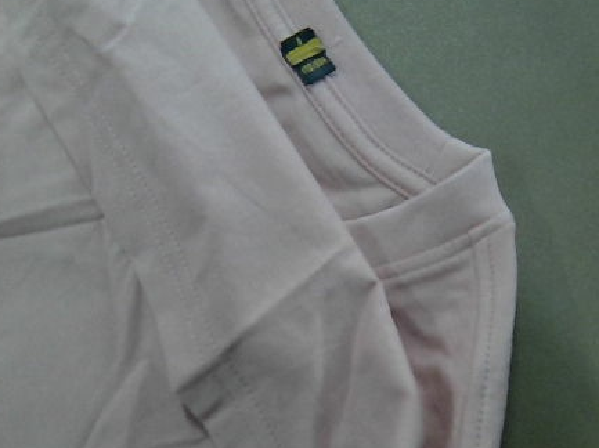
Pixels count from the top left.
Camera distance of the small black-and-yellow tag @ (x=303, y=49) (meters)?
0.20 m.
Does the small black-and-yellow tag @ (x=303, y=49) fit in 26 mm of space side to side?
Yes.
